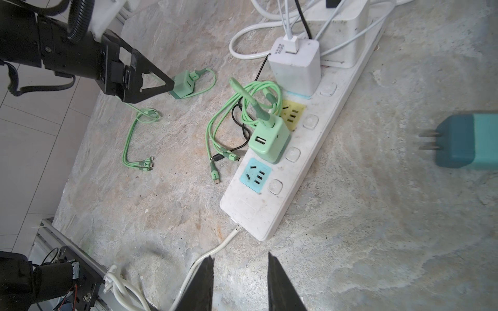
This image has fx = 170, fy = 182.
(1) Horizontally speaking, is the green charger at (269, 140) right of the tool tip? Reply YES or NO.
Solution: YES
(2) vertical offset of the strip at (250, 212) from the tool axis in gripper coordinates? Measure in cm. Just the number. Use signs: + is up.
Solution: -5.8
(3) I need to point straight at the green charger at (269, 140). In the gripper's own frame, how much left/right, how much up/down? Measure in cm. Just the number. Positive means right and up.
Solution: (3.2, 3.0)
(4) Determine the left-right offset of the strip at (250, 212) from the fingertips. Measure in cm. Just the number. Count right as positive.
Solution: 1.6
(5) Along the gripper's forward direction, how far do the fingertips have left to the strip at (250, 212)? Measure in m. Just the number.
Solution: 0.109
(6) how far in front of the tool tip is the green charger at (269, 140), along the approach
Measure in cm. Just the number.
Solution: 11.0
